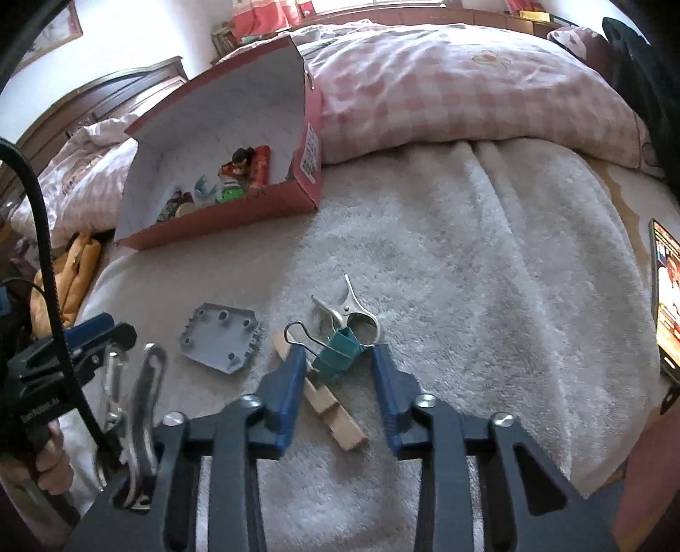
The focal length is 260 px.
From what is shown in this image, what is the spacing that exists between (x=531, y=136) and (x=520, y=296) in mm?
206

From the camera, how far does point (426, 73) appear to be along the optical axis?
19.4 centimetres

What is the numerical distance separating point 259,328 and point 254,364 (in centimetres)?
2.4

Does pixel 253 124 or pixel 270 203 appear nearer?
pixel 270 203

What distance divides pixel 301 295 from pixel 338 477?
0.363 feet

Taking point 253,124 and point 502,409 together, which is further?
point 253,124

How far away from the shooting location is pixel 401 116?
20.8 centimetres

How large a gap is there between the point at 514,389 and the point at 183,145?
0.449 m

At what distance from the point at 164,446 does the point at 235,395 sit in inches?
3.44

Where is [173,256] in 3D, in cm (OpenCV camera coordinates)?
(-18.2, -3.2, 24.3)

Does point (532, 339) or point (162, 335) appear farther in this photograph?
point (162, 335)

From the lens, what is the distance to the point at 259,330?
0.512 ft

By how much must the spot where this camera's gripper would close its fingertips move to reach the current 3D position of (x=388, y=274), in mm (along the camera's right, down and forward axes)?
(29, -44, 30)

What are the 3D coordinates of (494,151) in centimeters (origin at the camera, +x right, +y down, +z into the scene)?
(14.5, -12.5, 19.0)

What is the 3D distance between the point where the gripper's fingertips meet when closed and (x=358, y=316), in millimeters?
26

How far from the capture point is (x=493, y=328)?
11.3 cm

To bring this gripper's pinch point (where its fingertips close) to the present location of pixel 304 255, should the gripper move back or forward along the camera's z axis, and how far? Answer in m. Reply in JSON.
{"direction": "forward", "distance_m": 0.059}

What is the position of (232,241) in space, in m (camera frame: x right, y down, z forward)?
(-0.098, -0.040, 0.223)

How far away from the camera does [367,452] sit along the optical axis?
0.103 metres

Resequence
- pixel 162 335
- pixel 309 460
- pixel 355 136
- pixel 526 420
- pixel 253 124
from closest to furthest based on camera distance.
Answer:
pixel 526 420 < pixel 309 460 < pixel 162 335 < pixel 355 136 < pixel 253 124

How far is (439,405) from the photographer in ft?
0.244

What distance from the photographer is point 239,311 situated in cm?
16.4

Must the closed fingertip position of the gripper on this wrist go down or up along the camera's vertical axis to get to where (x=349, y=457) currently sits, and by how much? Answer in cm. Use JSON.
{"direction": "down", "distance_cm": 4.4}

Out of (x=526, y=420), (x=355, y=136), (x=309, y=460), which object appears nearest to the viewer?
(x=526, y=420)

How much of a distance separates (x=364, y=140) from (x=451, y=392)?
231 mm

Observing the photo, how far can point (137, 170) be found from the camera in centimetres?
27.0

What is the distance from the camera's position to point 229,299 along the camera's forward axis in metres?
0.182
